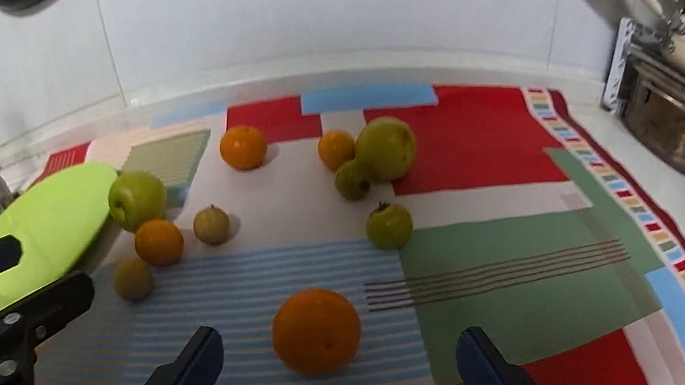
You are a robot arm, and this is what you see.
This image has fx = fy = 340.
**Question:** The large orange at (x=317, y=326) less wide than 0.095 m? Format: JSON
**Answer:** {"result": true}

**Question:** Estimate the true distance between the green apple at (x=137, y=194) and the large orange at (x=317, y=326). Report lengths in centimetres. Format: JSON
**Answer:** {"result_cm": 17.1}

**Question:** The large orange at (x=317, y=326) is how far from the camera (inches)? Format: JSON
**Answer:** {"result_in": 5.5}

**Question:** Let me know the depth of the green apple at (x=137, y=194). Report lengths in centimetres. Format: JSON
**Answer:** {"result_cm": 21.4}

